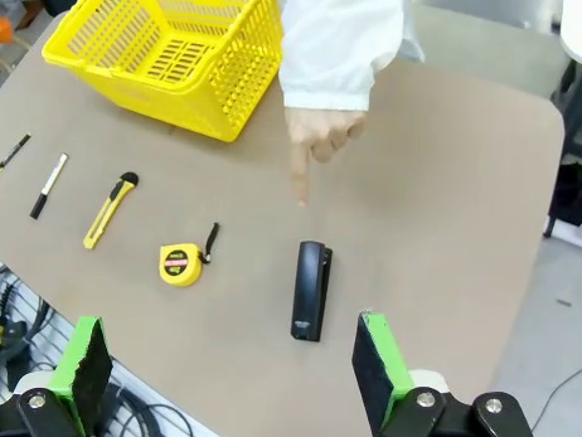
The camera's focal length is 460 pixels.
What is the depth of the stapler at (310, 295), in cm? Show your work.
Real span ≈ 11.7 cm
Endpoints: (304, 341), (317, 242)
Apparent span = √((317 - 304)² + (341 - 242)²) = 100 px
Distance from the camera = focal length · real span / apparent span = 460 · 11.7 / 100 = 53.8 cm
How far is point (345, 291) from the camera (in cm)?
54.0
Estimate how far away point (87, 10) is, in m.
0.737
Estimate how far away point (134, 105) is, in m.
0.760
